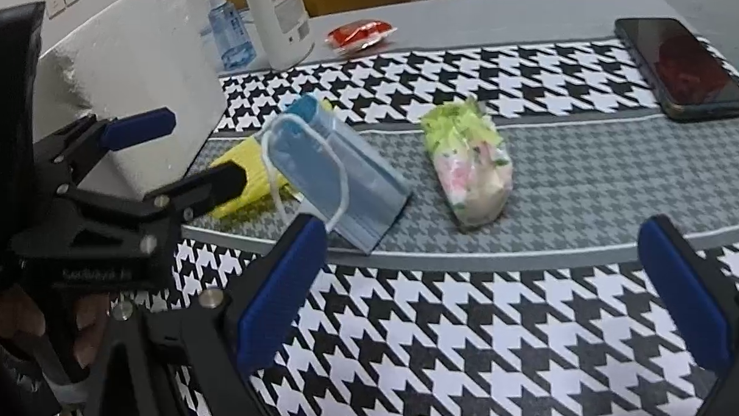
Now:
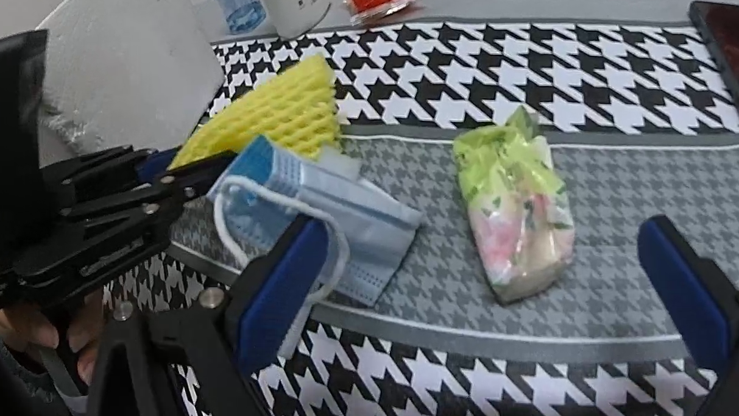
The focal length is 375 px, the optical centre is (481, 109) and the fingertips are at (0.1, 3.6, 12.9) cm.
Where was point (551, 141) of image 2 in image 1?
[497, 123]
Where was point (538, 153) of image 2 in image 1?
[485, 122]
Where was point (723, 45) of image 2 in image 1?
[641, 49]
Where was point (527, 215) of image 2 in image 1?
[475, 155]
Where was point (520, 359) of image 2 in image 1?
[481, 270]
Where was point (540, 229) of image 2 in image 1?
[485, 165]
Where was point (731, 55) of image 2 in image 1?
[648, 55]
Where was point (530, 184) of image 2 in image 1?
[478, 140]
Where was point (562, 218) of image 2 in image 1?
[501, 155]
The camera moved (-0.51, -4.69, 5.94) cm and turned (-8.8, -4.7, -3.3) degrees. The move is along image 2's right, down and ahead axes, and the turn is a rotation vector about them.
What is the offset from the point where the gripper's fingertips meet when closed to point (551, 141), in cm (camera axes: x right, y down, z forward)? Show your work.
Same point in image 1: (497, 123)
Lens distortion: small
Corrected for the turn = (497, 123) rotated by (8.8, 4.7, 3.3) degrees = (529, 67)
Disparity in y = 67 - 141 = -74 px
Pixels from centre = 67 - 109 = -42 px
Depth = (focal length × move down - pixels from centre × move ahead) / disparity = (375 × (-4.69) - (-42) × 5.94) / (-74) = (-1758.75 - (-249.48)) / (-74) = -1509.27 / (-74) = 20.4 cm
Right of the camera = (x - centre x) × depth / focal length = (551 - 481) × 20.4 / 375 = 3.8 cm
Down from the camera = (y - centre y) × depth / focal length = (141 - 109) × 20.4 / 375 = 1.7 cm
Offset = (right, down, depth) - fingertips = (3.8, 1.7, 20.4) - (0.1, 3.6, 12.9) = (3.7, -1.9, 7.5) cm
Would closing now pinch that exact spot? no
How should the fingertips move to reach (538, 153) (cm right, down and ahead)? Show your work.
Same point in image 1: (485, 122)
Lens distortion: small
Corrected for the turn = (485, 122) rotated by (8.8, 4.7, 3.3) degrees = (517, 65)
Disparity in y = 65 - 153 = -88 px
Pixels from centre = 65 - 109 = -44 px
Depth = (focal length × move down - pixels from centre × move ahead) / disparity = (375 × (-4.69) - (-44) × 5.94) / (-88) = (-1758.75 - (-261.36)) / (-88) = -1497.39 / (-88) = 17.0 cm
Right of the camera = (x - centre x) × depth / focal length = (538 - 481) × 17.0 / 375 = 2.6 cm
Down from the camera = (y - centre y) × depth / focal length = (153 - 109) × 17.0 / 375 = 2.0 cm
Offset = (right, down, depth) - fingertips = (2.6, 2.0, 17.0) - (0.1, 3.6, 12.9) = (2.5, -1.6, 4.1) cm
Would closing now pinch that exact spot? no
